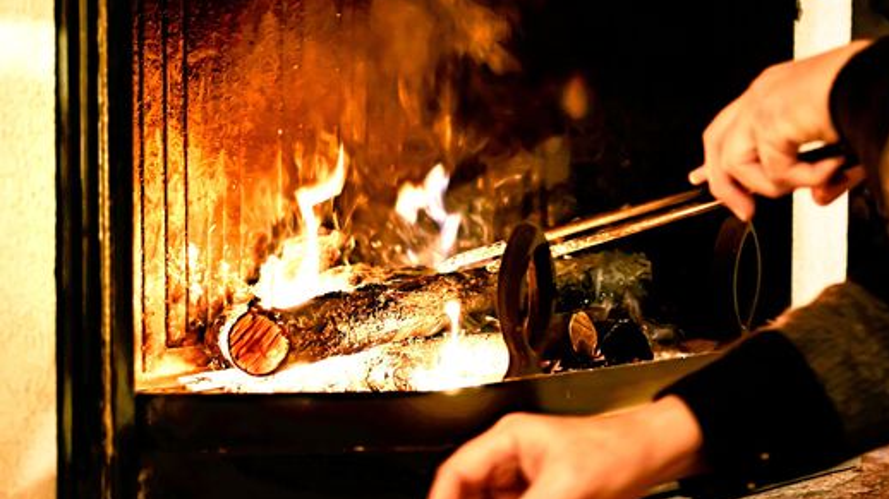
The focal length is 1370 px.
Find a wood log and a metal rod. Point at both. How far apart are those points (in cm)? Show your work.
Wood log: pixel (347, 321), depth ≈ 110.1 cm
Metal rod: pixel (594, 230), depth ≈ 124.5 cm
Difference across the image ≈ 22.1 cm
Depth difference = 124.5 − 110.1 = 14.4 cm
Straight-line distance = √(difference across the image² + depth difference²) = √(22.1² + 14.4²) = 26.4 cm
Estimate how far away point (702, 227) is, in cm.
131.3
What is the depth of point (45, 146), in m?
0.95
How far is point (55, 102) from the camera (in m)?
0.95
